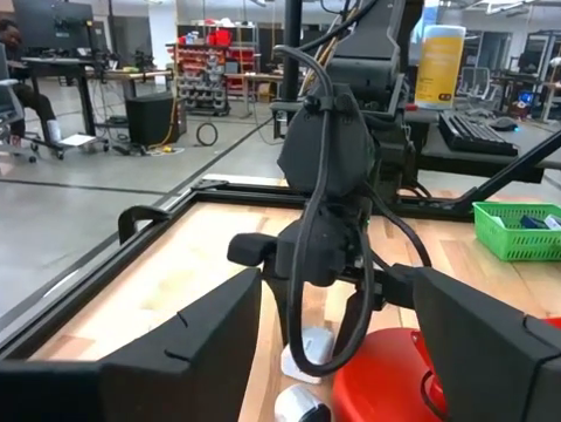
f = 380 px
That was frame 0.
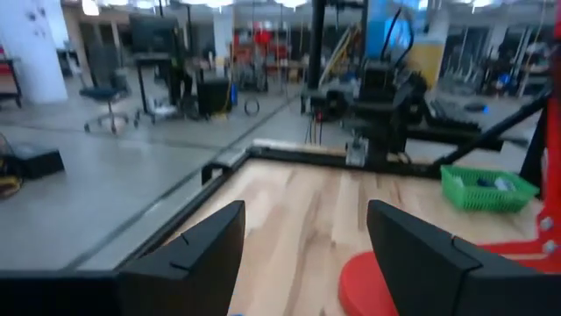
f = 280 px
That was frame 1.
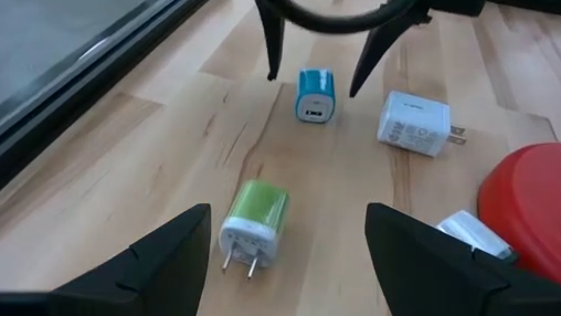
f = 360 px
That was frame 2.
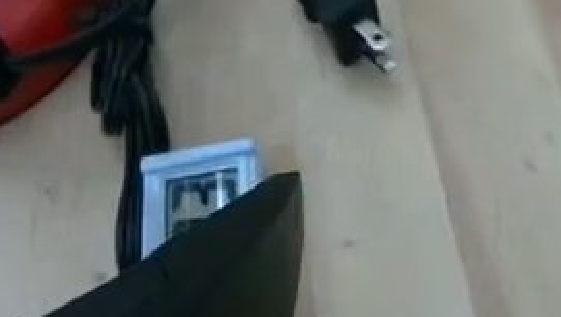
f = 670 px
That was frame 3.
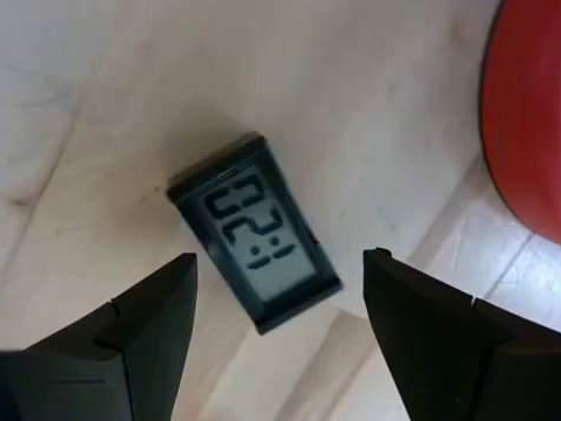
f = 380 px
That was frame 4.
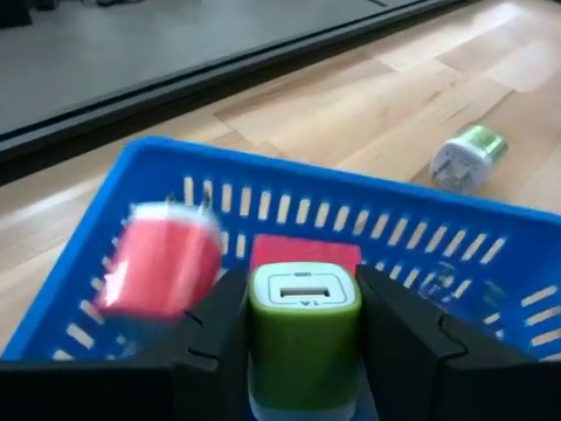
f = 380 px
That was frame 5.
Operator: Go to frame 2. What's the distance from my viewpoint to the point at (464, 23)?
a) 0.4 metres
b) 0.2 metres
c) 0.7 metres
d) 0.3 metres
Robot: a
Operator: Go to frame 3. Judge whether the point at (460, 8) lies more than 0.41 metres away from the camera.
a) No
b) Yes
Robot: a
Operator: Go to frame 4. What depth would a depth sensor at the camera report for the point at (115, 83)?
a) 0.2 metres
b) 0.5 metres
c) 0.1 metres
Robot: c
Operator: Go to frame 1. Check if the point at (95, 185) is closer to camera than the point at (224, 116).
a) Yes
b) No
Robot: a
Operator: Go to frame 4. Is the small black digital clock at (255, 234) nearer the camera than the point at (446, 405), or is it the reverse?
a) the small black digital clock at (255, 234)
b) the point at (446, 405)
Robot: b
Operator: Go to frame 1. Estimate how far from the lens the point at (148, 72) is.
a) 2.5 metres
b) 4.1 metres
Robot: b
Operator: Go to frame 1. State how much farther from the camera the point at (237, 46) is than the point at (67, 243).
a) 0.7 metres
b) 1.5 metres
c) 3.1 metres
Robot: c
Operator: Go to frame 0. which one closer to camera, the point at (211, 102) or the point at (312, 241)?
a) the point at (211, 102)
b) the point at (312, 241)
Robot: b
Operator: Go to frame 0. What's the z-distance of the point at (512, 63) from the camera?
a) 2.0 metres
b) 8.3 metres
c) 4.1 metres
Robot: c
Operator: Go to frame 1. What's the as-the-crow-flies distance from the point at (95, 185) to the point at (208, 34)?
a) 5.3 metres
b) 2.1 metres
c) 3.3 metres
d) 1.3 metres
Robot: c
